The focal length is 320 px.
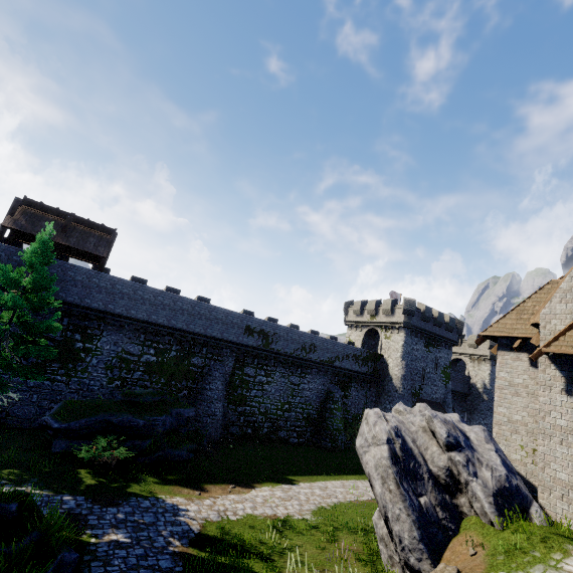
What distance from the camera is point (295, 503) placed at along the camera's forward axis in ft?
56.5

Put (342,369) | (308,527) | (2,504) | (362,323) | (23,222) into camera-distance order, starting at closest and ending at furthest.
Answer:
(2,504) → (308,527) → (23,222) → (342,369) → (362,323)

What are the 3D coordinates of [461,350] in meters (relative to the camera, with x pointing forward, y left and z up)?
(50.18, -27.69, -10.11)

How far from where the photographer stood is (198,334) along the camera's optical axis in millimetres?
26801

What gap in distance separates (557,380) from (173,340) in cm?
2380

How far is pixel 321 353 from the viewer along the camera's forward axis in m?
33.3

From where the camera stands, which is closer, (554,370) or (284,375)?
(554,370)

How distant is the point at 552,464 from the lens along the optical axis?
385 inches

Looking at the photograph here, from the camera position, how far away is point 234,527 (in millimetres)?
13940

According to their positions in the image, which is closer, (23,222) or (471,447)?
(471,447)

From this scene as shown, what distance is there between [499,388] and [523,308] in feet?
12.8

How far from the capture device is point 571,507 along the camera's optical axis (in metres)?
9.19

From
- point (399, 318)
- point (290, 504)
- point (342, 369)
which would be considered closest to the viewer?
point (290, 504)

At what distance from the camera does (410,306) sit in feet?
120

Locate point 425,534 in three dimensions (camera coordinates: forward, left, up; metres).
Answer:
(9.55, -4.09, -7.25)

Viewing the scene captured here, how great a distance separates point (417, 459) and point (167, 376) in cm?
2031

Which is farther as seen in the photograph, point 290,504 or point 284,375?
point 284,375

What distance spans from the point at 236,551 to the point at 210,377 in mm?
15623

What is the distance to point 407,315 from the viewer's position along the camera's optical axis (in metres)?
36.7

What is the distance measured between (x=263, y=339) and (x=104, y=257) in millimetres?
14546

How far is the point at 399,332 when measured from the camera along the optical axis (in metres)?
37.5

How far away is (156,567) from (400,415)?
379 inches

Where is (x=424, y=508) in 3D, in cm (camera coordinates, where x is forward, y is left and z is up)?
(993, -423, -676)
